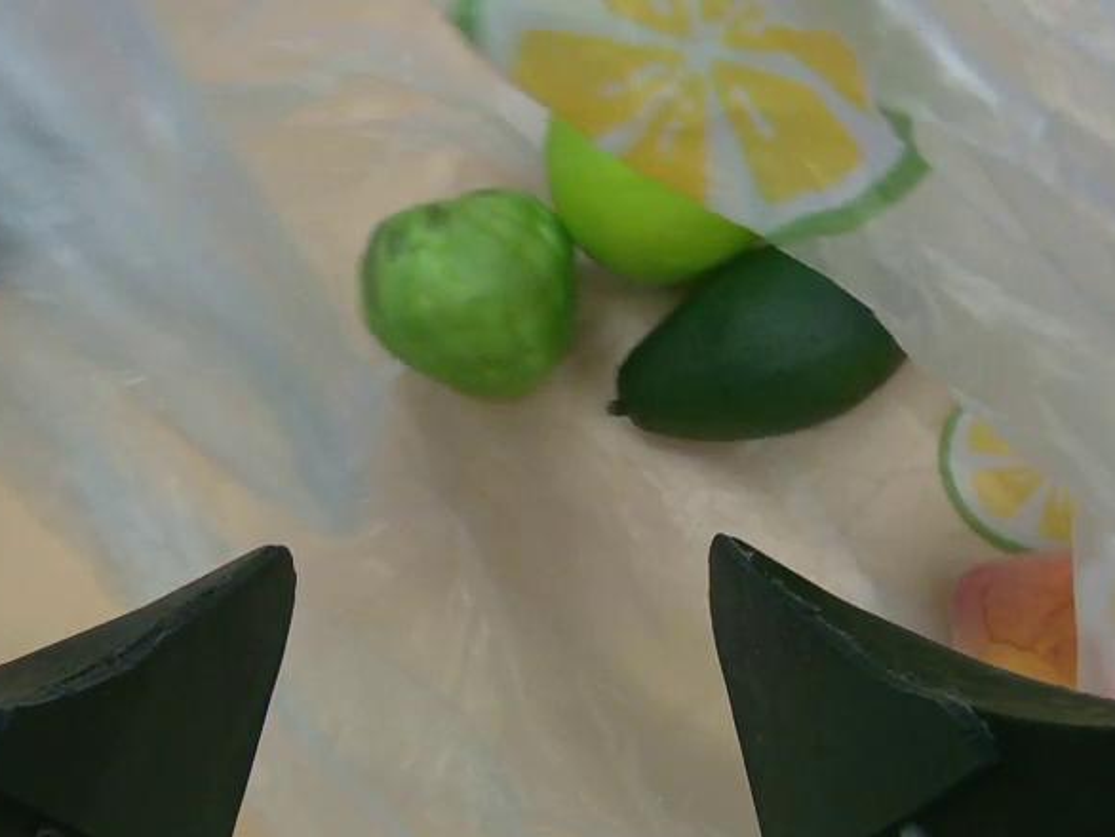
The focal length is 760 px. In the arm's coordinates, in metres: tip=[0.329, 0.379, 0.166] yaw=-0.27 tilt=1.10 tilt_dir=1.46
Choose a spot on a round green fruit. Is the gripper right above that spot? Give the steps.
Round green fruit: pixel (469, 290)
Spot straight below the gripper: (618, 583)
Offset right in the image ≈ -0.028 m
Offset up in the image ≈ 0.085 m
Image right, in the arm's axes = (cos(yaw), sin(yaw)) = (cos(-0.27), sin(-0.27)) = (0.964, -0.267)
Image up, in the arm's axes = (-sin(yaw), cos(yaw)) = (0.267, 0.964)
Move = offset right * image right + offset up * image up = -0.028 * (0.964, -0.267) + 0.085 * (0.267, 0.964) = (-0.004, 0.089) m
Target = tip + move = (0.329, 0.379) + (-0.004, 0.089) = (0.325, 0.468) m
Distance to move = sqrt((-0.004)^2 + 0.089^2) = 0.089 m
Lined up (within 0.02 m)? 0.089 >= 0.02, so no
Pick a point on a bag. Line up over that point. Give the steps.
Bag: pixel (484, 649)
Spot straight below the gripper: (618, 583)
Offset right in the image ≈ -0.053 m
Offset up in the image ≈ -0.024 m
Image right, in the arm's axes = (cos(yaw), sin(yaw)) = (cos(-0.27), sin(-0.27)) = (0.964, -0.267)
Image up, in the arm's axes = (-sin(yaw), cos(yaw)) = (0.267, 0.964)
Move = offset right * image right + offset up * image up = -0.053 * (0.964, -0.267) + (-0.024) * (0.267, 0.964) = (-0.057, -0.009) m
Target = tip + move = (0.329, 0.379) + (-0.057, -0.009) = (0.272, 0.370) m
Distance to move = sqrt((-0.057)^2 + (-0.009)^2) = 0.058 m
Lined up before the move (within 0.02 m)? 0.058 >= 0.02, so no
